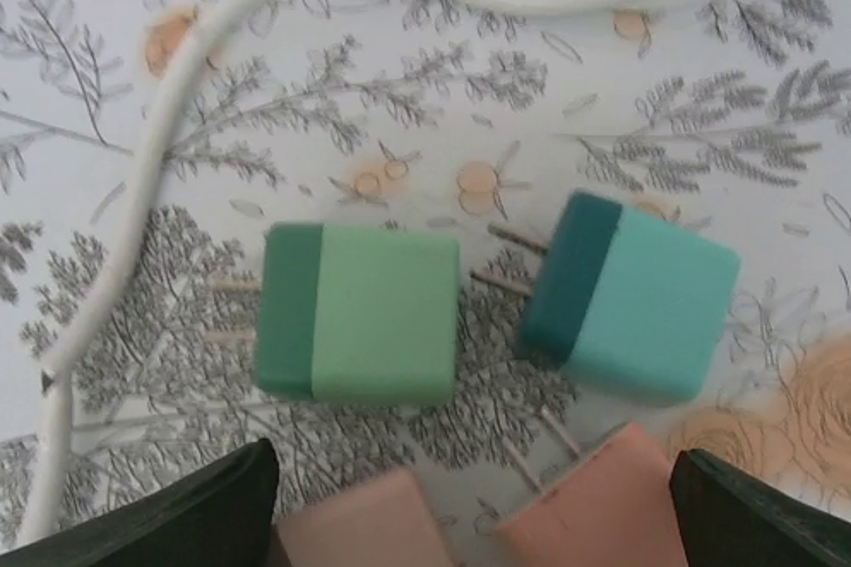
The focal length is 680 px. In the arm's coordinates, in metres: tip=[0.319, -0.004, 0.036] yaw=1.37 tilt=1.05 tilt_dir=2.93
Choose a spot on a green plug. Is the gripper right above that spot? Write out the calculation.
Green plug: pixel (358, 312)
Where the gripper would land: (472, 469)
Error right in the picture ≈ -0.026 m
Error up in the picture ≈ 0.033 m
Picture right, in the arm's axes = (cos(yaw), sin(yaw)) = (cos(1.37), sin(1.37)) = (0.199, 0.980)
Picture up, in the arm's axes = (-sin(yaw), cos(yaw)) = (-0.980, 0.199)
Move = error right × picture right + error up × picture up = -0.026 × (0.199, 0.980) + 0.033 × (-0.980, 0.199) = (-0.038, -0.019) m
Goal = tip + move = (0.319, -0.004) + (-0.038, -0.019) = (0.281, -0.023) m
Length of the move = √((-0.038)² + (-0.019)²) = 0.042 m
Lined up (within 0.02 m)? 0.042 ≥ 0.02, so no
